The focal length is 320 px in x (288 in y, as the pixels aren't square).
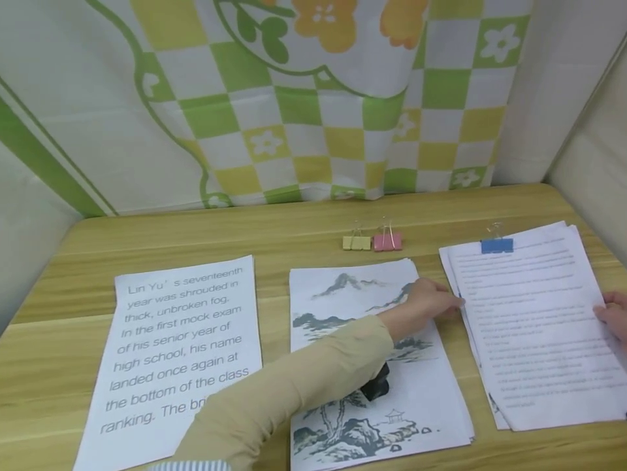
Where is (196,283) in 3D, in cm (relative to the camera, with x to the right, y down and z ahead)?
(-19.0, 8.7, 56.5)

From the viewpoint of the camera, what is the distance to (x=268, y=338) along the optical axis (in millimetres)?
480

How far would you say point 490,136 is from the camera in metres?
0.55

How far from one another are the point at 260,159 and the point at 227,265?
226 millimetres

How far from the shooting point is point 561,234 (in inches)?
17.82

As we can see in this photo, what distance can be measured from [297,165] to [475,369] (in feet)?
1.61

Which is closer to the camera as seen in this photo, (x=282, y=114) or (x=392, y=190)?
(x=282, y=114)

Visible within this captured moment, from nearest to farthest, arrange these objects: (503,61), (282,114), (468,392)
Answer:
1. (468,392)
2. (503,61)
3. (282,114)

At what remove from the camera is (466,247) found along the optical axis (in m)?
0.52

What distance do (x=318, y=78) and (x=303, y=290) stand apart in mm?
364

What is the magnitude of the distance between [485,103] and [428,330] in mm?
426

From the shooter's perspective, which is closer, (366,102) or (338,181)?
(366,102)

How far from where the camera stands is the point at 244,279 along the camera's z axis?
56.0cm

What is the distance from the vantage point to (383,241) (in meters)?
0.57

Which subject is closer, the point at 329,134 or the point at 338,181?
the point at 329,134

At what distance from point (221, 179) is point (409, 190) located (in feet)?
1.27

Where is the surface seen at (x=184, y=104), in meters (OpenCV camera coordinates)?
(-0.192, -0.220, 0.519)

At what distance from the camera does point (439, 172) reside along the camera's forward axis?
25.14 inches

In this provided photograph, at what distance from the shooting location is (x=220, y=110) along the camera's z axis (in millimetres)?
539

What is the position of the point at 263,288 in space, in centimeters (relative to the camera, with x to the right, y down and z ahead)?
(-8.0, 9.7, 54.4)

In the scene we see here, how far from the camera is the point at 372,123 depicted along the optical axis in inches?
20.48

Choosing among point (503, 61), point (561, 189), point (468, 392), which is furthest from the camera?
point (561, 189)

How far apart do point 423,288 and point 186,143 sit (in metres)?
0.46
